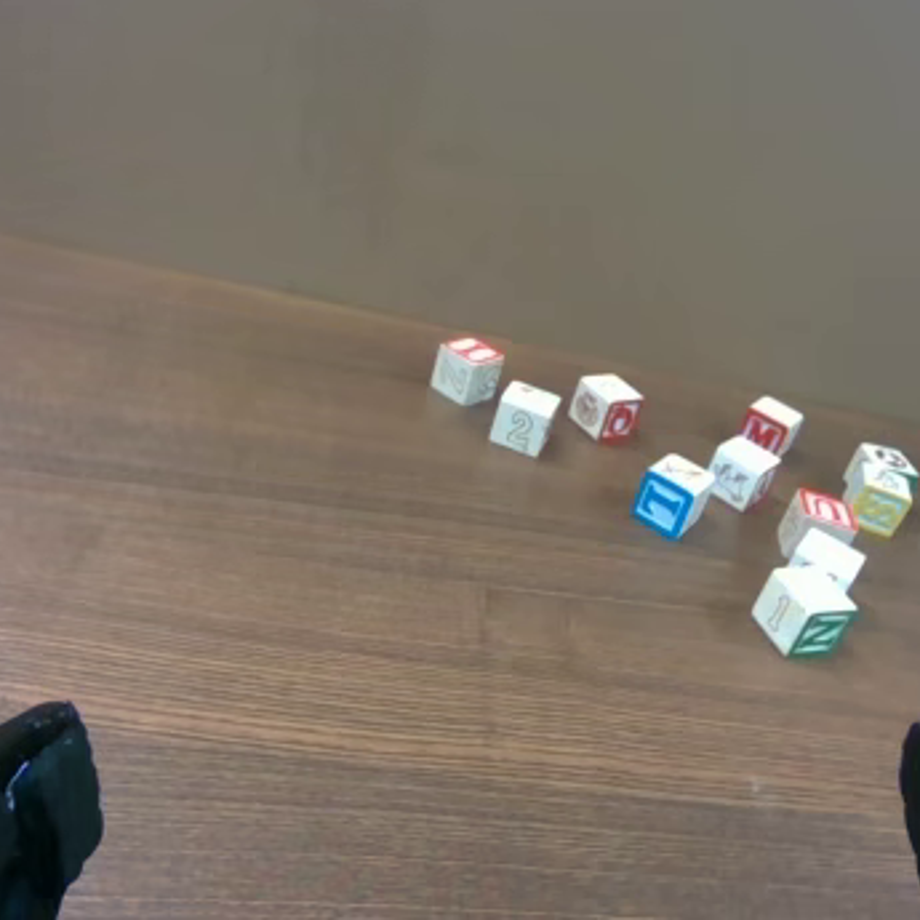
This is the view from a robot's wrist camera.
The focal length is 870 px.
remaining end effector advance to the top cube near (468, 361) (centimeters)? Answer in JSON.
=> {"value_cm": 41.8}
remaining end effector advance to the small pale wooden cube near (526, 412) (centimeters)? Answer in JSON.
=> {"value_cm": 37.8}
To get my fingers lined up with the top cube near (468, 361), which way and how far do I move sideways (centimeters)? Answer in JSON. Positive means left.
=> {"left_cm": 2.9}
